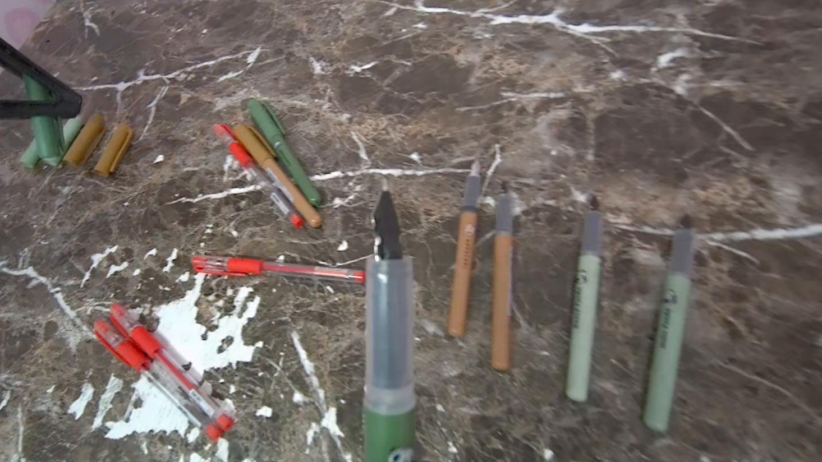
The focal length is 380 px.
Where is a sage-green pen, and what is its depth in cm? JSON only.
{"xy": [678, 283], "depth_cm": 21.6}
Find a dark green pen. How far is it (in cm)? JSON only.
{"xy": [266, 121], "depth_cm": 34.9}
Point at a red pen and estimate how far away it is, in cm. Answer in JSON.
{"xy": [229, 266], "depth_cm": 29.8}
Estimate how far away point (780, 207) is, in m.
0.23
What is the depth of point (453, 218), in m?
0.28
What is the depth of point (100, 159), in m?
0.39
